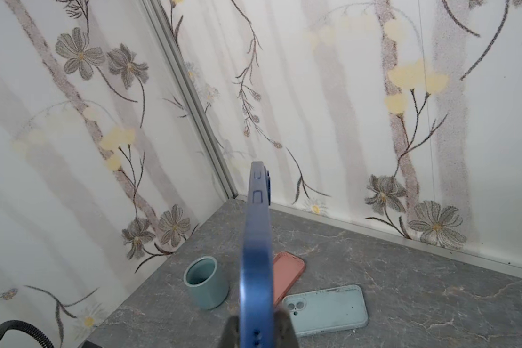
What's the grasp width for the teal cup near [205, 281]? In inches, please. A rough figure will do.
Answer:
3in
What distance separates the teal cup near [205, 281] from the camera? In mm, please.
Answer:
637mm
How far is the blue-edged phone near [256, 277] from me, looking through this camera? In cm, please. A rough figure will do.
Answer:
7cm
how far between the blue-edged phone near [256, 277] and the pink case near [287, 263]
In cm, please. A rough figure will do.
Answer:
65cm
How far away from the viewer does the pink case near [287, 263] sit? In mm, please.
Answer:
695mm
